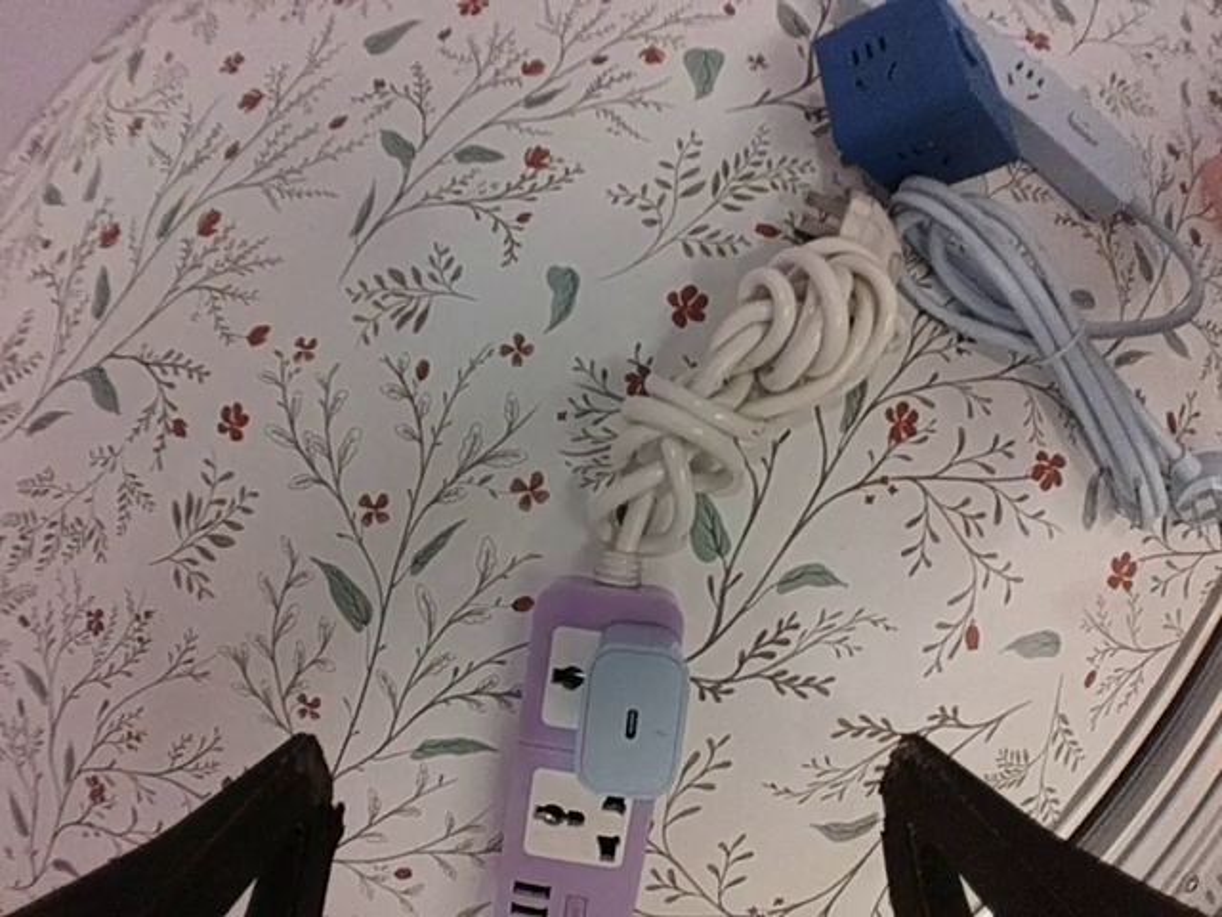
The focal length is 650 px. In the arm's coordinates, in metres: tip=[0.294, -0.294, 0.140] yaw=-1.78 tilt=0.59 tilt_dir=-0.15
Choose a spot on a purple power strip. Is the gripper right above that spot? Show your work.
Purple power strip: at (575, 841)
Spot straight below the gripper: (617, 694)
Offset right in the picture ≈ -0.014 m
Offset up in the picture ≈ -0.064 m
Picture right, in the arm's axes = (cos(yaw), sin(yaw)) = (cos(-1.78), sin(-1.78)) = (-0.208, -0.978)
Picture up, in the arm's axes = (-sin(yaw), cos(yaw)) = (0.978, -0.208)
Move = offset right · picture right + offset up · picture up = -0.014 · (-0.208, -0.978) + (-0.064) · (0.978, -0.208) = (-0.060, 0.027) m
Target = tip + move = (0.294, -0.294) + (-0.060, 0.027) = (0.234, -0.267) m
Length of the move = √((-0.060)² + 0.027²) = 0.066 m
Lined up (within 0.02 m)? 0.066 ≥ 0.02, so no
